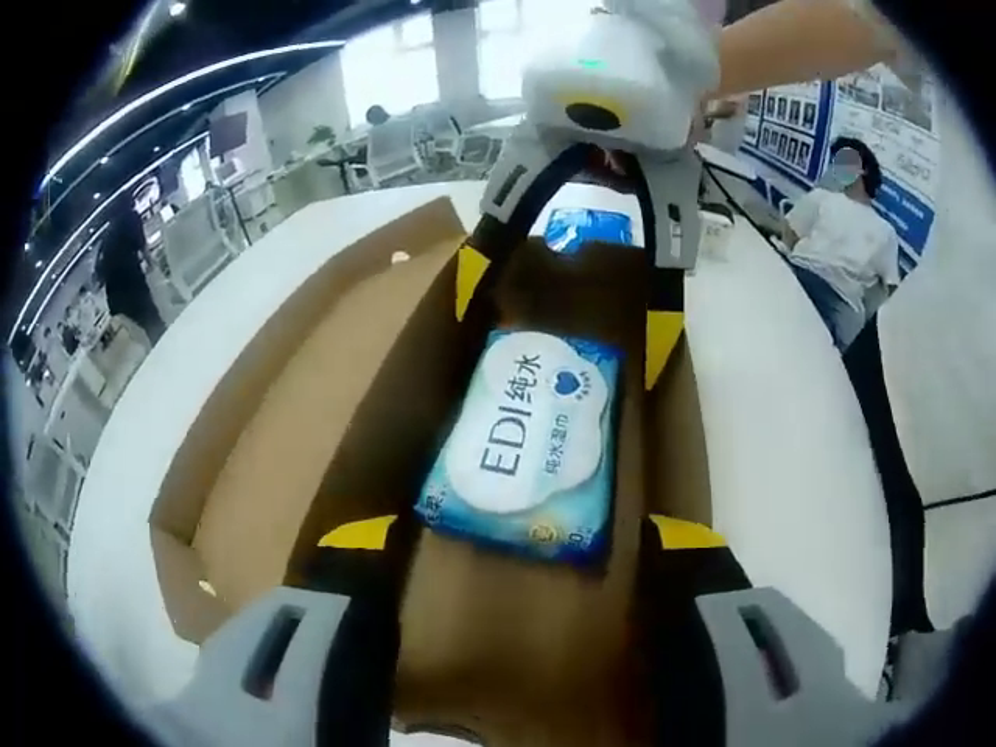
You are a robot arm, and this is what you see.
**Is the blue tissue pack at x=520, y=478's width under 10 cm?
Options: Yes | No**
Yes

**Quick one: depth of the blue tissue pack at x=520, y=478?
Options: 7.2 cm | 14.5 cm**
14.5 cm

